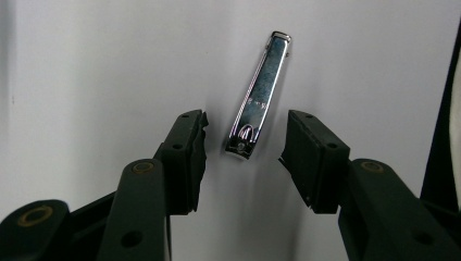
1. Set the gripper width for the slim chrome metal nail clipper: how wide is it?
1.0 cm.
2. how long is the slim chrome metal nail clipper actually, not in the image
A: 5.6 cm
B: 3.4 cm
C: 9.3 cm
A
3. please estimate depth for the slim chrome metal nail clipper
A: 3.7 cm
B: 16.6 cm
C: 6.1 cm
D: 10.1 cm
D
